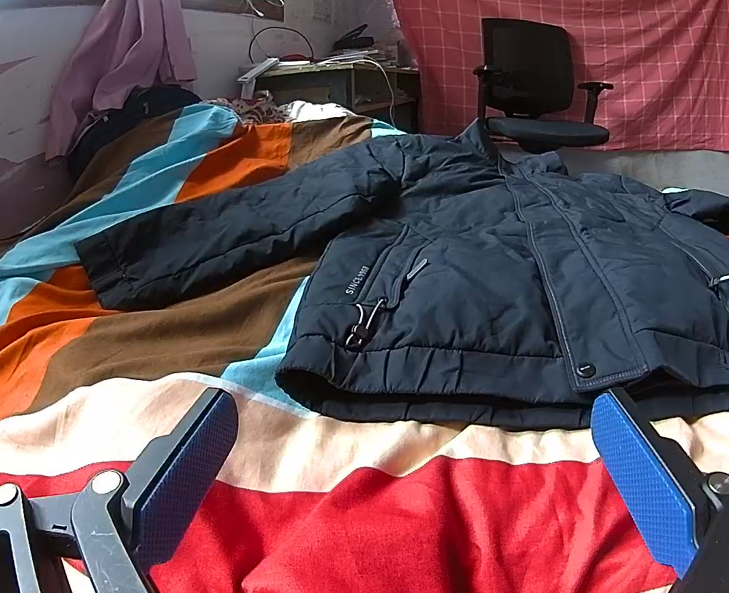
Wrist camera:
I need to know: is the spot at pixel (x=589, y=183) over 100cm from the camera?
No
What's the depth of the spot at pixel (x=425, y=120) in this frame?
199cm from the camera.
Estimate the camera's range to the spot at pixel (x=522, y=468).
23cm from the camera.
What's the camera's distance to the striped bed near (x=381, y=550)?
It's about 17cm away.
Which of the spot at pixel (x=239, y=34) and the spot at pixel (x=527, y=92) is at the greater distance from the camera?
That would be the spot at pixel (x=527, y=92).
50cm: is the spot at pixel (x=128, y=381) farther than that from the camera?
No
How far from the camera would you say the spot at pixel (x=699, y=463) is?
About 20cm from the camera.
